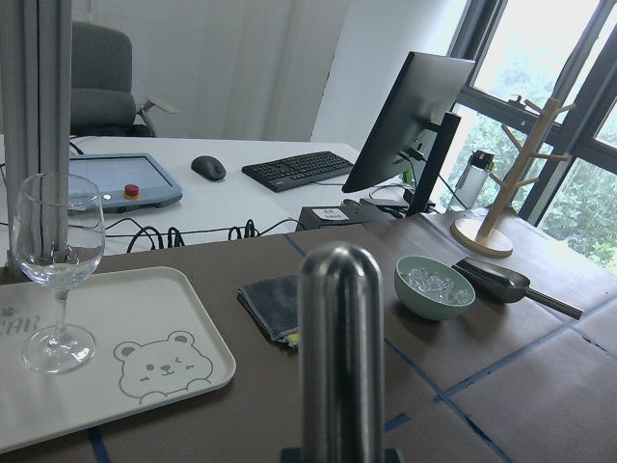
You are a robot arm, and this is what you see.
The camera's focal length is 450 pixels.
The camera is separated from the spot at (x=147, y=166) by 113 centimeters.
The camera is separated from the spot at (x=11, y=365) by 46 centimeters.
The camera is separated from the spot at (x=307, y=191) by 134 centimeters.
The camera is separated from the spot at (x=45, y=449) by 40 centimeters.
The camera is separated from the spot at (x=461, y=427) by 55 centimeters.
